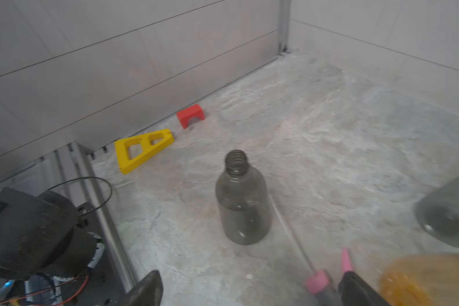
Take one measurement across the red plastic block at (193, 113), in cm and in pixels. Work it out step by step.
Real span ≈ 6.0 cm
Edges: (179, 121), (202, 110)
Span in pixels = √((202 − 179)² + (121 − 110)²) = 25 px
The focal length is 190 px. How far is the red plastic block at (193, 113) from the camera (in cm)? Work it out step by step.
Distance = focal length × real span / span in pixels = 190 × 6.0 / 25 = 45.6 cm
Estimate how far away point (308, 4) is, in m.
0.59
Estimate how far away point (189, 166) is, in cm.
42.2
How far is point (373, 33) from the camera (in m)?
0.51
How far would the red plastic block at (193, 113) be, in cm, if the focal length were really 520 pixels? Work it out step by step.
Distance = focal length × real span / span in pixels = 520 × 6.0 / 25 = 124.8 cm
